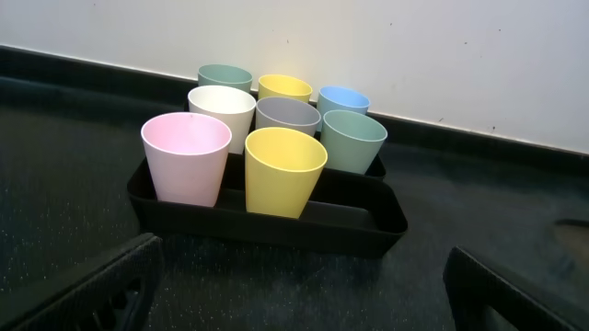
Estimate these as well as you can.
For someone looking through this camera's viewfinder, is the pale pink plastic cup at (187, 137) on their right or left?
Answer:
left
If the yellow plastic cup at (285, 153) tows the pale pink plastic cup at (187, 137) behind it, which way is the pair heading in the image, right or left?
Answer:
right
